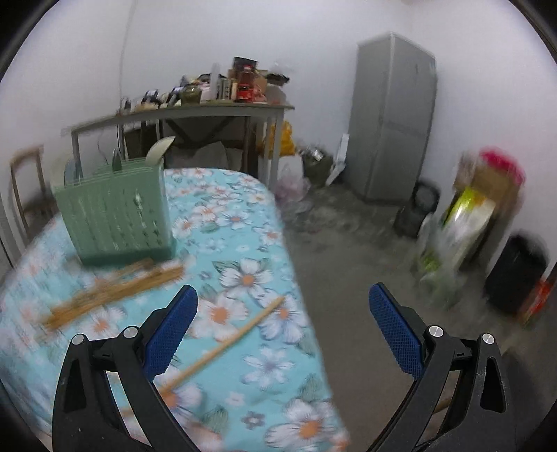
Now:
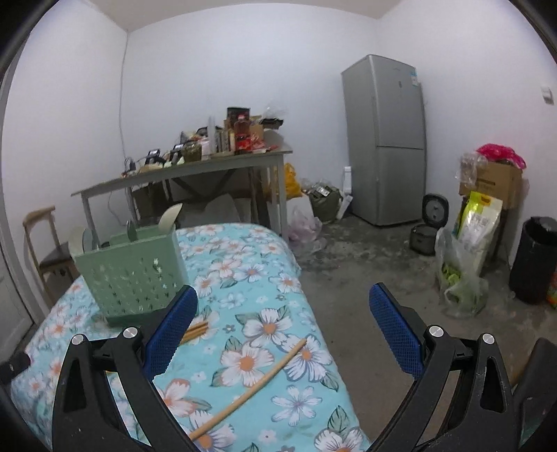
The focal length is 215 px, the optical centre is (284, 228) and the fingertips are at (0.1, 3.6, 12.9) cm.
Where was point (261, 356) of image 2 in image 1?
[236, 309]
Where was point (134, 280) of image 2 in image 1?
[112, 215]
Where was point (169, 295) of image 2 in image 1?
[147, 235]
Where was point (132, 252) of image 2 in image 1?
[113, 184]
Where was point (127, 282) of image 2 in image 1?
[104, 217]
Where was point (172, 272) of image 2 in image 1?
[154, 208]
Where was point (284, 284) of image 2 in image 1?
[268, 236]
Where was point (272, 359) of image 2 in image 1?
[247, 313]
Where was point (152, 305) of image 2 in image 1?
[127, 243]
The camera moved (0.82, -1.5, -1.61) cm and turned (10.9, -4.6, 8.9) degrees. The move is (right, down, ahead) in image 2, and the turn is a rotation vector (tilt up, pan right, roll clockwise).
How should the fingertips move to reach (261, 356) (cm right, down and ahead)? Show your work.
Same point in image 1: (236, 309)
Lens distortion: too large to triangulate
Estimated depth ≈ 22.4 cm
Right of the camera ≈ -2.8 cm
Down from the camera ≈ 15.4 cm
From the fingertips = (right, down, depth) − fingertips = (-2.8, 15.4, 22.4) − (0.1, 3.6, 12.9) = (-2.9, 11.8, 9.5) cm
Is that point where the fingertips would close? no
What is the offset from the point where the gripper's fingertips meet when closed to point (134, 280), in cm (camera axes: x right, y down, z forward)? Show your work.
Same point in image 1: (112, 215)
Lens distortion: too large to triangulate
Estimated depth ≈ 24.9 cm
Right of the camera ≈ -21.7 cm
Down from the camera ≈ 7.5 cm
From the fingertips = (right, down, depth) − fingertips = (-21.7, 7.5, 24.9) − (0.1, 3.6, 12.9) = (-21.8, 3.9, 12.0) cm
Is that point where the fingertips would close? no
